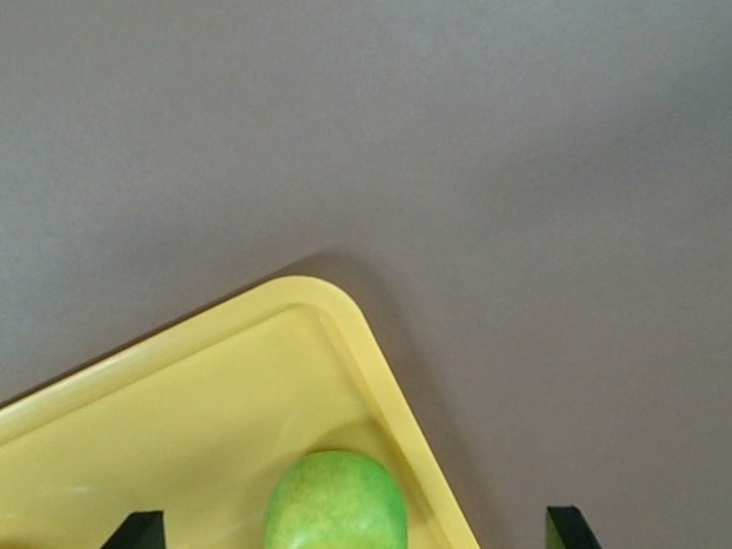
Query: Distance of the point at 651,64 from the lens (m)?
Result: 0.339
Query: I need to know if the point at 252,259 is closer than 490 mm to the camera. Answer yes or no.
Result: yes
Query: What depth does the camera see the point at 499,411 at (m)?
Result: 0.386
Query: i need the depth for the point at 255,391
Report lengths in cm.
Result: 37.2
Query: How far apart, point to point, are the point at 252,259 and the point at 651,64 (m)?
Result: 0.239
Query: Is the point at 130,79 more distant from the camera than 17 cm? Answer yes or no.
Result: yes
